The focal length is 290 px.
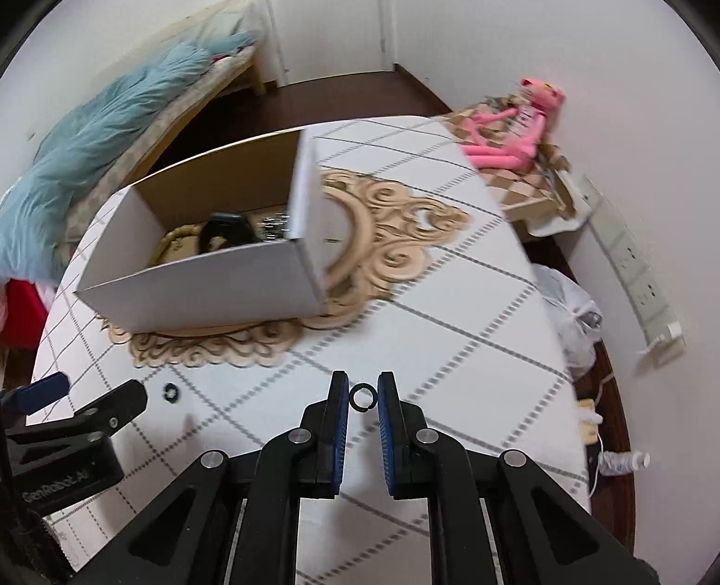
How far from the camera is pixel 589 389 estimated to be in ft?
1.612

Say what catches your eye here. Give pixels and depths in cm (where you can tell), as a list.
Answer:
- box (201, 298): 14.9 cm
- plastic bag (573, 316): 43.7 cm
- power strip (638, 270)
- pink plush toy (517, 126): 55.2 cm

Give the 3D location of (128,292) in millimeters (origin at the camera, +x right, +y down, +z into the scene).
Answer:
(-143, -2, 135)

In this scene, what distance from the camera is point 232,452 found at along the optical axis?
0.448 ft

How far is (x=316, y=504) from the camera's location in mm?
120

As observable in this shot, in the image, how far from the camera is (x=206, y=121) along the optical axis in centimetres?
163.9

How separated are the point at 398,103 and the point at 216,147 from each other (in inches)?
41.61

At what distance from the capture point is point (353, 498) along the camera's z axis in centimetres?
12.0

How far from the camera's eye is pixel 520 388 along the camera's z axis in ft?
0.469

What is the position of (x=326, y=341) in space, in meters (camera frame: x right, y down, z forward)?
(-0.020, 0.030, 0.171)

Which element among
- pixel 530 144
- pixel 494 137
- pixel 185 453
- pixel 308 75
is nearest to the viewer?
pixel 185 453

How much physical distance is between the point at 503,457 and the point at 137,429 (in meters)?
0.224

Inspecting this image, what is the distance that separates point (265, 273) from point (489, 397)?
0.139m

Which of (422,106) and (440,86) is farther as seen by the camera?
(422,106)

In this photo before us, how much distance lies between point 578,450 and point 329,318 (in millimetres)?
181

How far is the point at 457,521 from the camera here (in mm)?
40

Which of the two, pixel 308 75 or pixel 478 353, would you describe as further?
pixel 308 75

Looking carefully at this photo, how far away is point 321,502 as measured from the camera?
0.120 metres
